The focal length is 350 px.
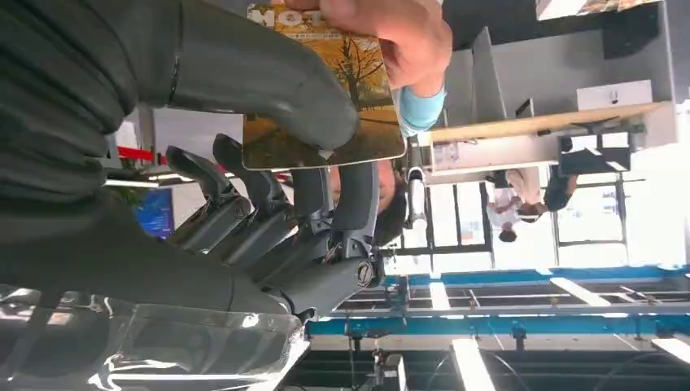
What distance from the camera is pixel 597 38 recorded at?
2.79 metres

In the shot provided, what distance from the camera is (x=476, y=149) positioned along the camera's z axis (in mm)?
2947

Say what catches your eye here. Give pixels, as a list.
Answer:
- card (371, 122)

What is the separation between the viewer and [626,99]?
235.7 centimetres

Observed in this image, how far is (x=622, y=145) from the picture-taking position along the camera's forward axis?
2.66 m

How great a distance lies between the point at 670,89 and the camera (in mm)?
2353

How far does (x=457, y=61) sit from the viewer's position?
299.3 centimetres
